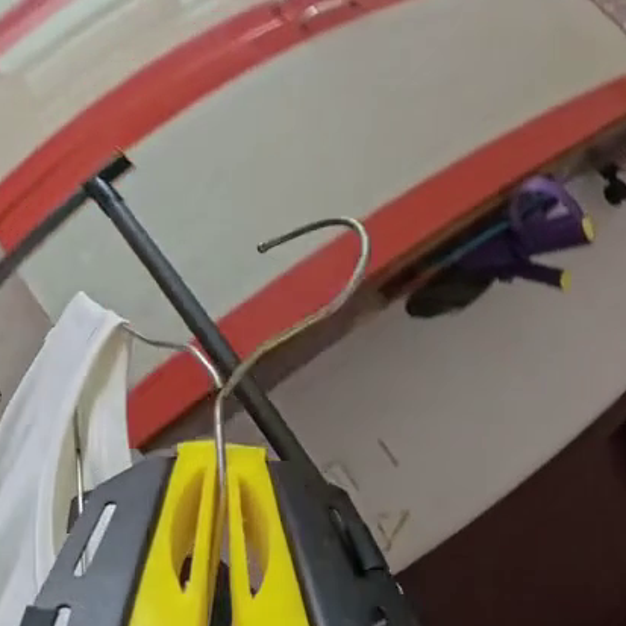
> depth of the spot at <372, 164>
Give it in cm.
Estimated at 73.0 centimeters.
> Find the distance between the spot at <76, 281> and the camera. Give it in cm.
The camera is 64.5 centimeters from the spot at <76, 281>.
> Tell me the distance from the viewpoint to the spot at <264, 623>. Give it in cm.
The depth is 5.7 centimeters.
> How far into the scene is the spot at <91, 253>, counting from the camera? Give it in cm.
64.9 centimeters or so.
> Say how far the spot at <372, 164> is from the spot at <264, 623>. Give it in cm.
Best guess: 74.7 centimeters.
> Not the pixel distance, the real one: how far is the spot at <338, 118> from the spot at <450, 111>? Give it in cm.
Just about 21.6 centimeters.
